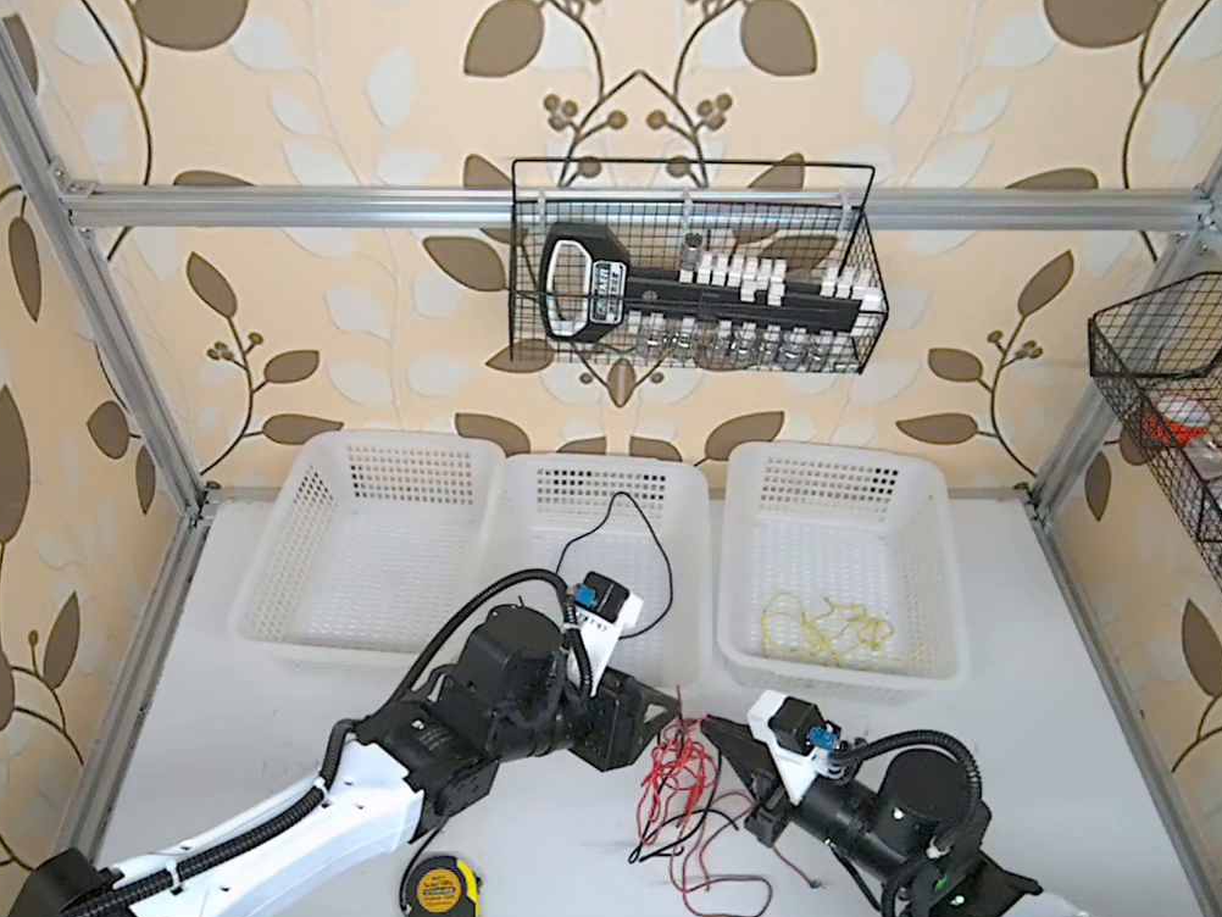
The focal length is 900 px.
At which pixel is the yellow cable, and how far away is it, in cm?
(843, 634), 105.8 cm
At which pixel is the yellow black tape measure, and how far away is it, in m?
(445, 894), 0.852 m
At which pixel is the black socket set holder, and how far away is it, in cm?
(590, 284), 85.3 cm
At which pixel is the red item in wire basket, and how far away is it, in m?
(1183, 433), 0.824 m
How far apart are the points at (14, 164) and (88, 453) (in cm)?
30.3
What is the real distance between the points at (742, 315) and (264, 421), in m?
0.645
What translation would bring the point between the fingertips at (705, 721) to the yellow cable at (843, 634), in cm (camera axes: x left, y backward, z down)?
-20.8, -28.6, -5.9
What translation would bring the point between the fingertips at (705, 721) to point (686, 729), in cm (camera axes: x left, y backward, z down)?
1.7, -0.2, 0.8
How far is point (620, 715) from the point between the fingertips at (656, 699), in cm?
11.1
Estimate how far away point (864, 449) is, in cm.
119.2
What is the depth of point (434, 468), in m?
1.162
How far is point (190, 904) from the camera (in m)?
0.452
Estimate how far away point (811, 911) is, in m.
0.868
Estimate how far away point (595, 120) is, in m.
0.880
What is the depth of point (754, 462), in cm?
114.0
